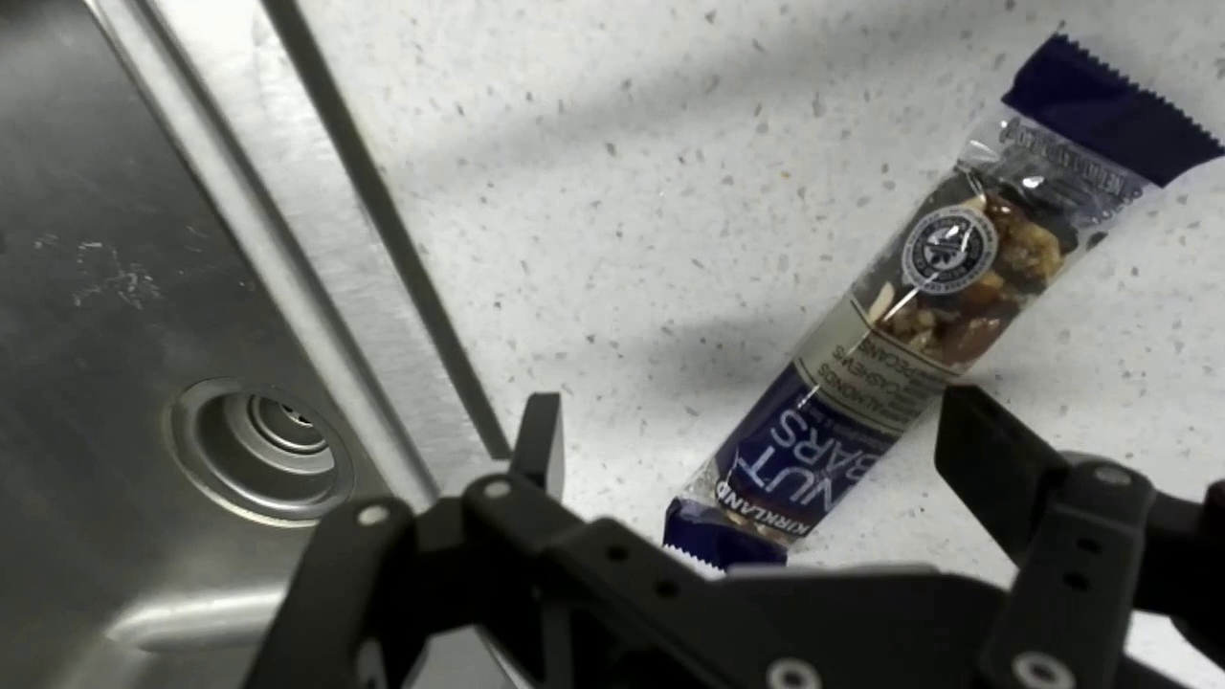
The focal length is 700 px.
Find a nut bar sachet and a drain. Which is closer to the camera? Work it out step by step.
Nut bar sachet: pixel (1082, 144), depth ≈ 14.3 cm
Drain: pixel (261, 455), depth ≈ 44.7 cm
Depths: 14.3 < 44.7
Answer: nut bar sachet
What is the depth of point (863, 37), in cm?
14.7
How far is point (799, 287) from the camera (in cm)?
17.9
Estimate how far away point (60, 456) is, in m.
0.431
